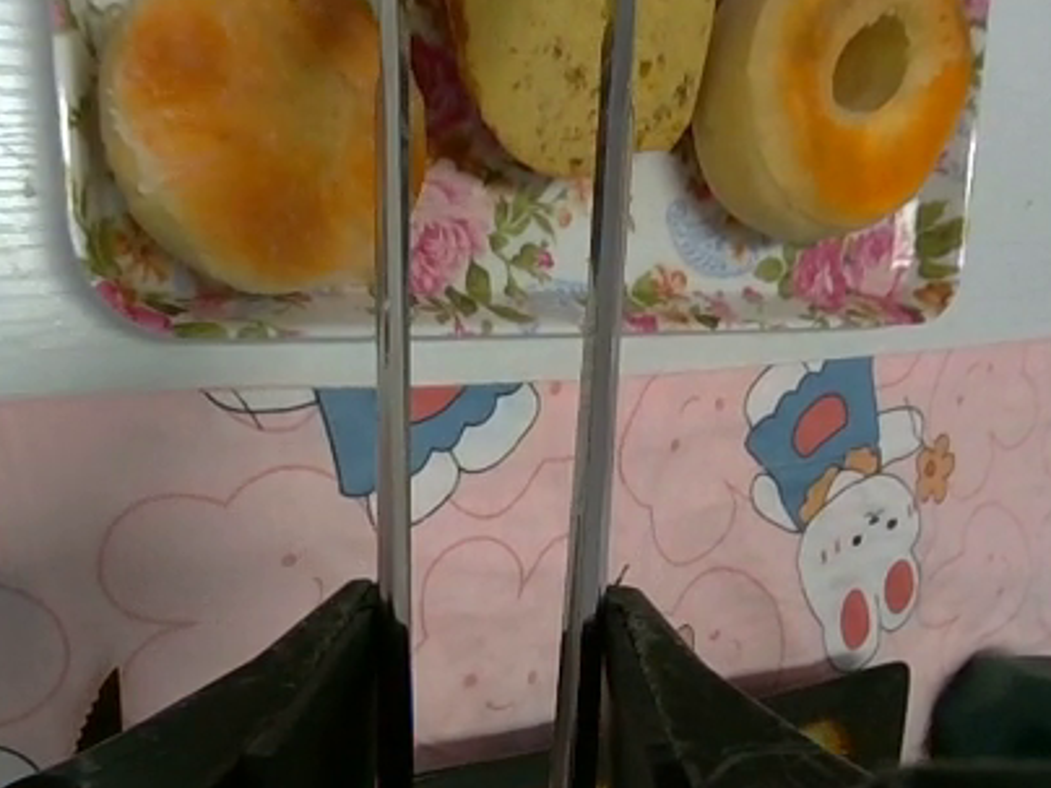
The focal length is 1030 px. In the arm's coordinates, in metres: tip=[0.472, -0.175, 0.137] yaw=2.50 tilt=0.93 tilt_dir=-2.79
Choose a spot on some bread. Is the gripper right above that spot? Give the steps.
Bread: at (240, 79)
Going straight down, the gripper lands at: (225, 505)
Error right in the image ≈ -0.007 m
Error up in the image ≈ 0.087 m
Image right, in the arm's axes = (cos(yaw), sin(yaw)) = (cos(2.50), sin(2.50)) = (-0.801, 0.598)
Image up, in the arm's axes = (-sin(yaw), cos(yaw)) = (-0.598, -0.801)
Move = error right × image right + error up × image up = -0.007 × (-0.801, 0.598) + 0.087 × (-0.598, -0.801) = (-0.046, -0.074) m
Goal = tip + move = (0.472, -0.175) + (-0.046, -0.074) = (0.426, -0.249) m
Distance to move = √((-0.046)² + (-0.074)²) = 0.087 m
Lined up (within 0.02 m)? 0.087 ≥ 0.02, so no
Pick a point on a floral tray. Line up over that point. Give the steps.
Floral tray: at (500, 263)
Going straight down, the gripper lands at: (225, 505)
Error right in the image ≈ 0.075 m
Error up in the image ≈ 0.058 m
Image right, in the arm's axes = (cos(yaw), sin(yaw)) = (cos(2.50), sin(2.50)) = (-0.801, 0.598)
Image up, in the arm's axes = (-sin(yaw), cos(yaw)) = (-0.598, -0.801)
Move = error right × image right + error up × image up = 0.075 × (-0.801, 0.598) + 0.058 × (-0.598, -0.801) = (-0.095, -0.002) m
Goal = tip + move = (0.472, -0.175) + (-0.095, -0.002) = (0.377, -0.177) m
Distance to move = √((-0.095)² + (-0.002)²) = 0.095 m
Lined up before moving (within 0.02 m)? 0.095 ≥ 0.02, so no
